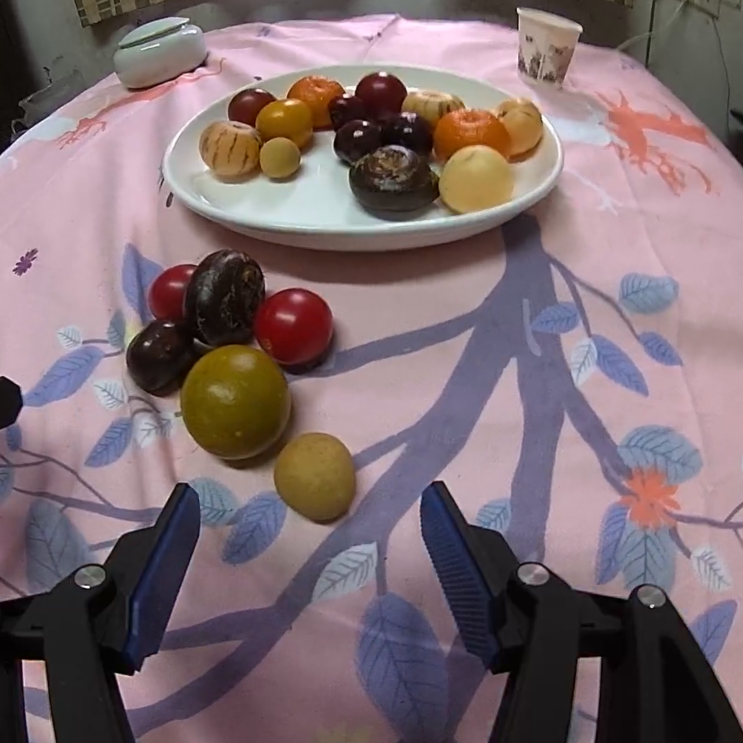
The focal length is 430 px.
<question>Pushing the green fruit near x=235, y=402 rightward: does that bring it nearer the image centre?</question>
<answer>yes</answer>
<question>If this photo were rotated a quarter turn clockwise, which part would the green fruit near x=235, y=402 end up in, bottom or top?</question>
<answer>top</answer>
